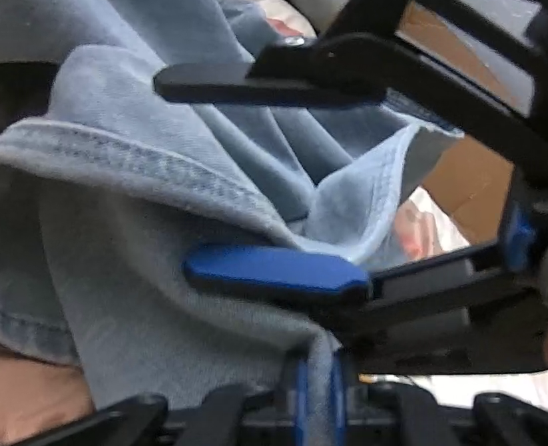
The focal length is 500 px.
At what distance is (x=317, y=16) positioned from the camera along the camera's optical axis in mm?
599

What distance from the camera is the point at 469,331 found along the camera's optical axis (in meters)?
0.140

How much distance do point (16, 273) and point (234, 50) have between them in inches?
7.43

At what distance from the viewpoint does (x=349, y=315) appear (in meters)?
0.143

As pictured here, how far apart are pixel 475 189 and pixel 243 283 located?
628 mm

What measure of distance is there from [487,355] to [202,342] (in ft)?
0.298

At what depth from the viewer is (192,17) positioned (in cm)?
28.1

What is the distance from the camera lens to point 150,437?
0.083m

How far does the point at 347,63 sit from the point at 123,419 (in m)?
0.093

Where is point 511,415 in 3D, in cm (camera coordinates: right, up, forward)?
(4.4, -3.6, 7.8)

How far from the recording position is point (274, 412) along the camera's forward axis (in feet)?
0.314

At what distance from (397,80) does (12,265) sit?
0.160 m

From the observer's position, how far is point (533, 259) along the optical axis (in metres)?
0.118

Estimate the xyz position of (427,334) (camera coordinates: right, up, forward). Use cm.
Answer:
(4.7, -3.5, 14.5)

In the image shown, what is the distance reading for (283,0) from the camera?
56.1cm

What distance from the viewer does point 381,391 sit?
100mm

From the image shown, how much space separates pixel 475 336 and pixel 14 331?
0.164 m

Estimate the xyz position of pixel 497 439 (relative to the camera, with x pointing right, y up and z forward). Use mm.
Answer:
(38, -38, 73)
